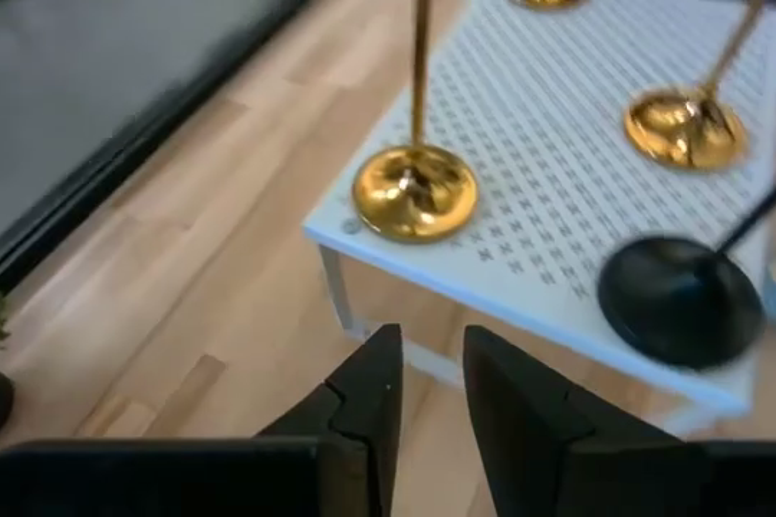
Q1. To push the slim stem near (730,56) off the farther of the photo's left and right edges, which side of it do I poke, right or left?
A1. Right.

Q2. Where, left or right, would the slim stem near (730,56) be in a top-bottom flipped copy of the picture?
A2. Right.

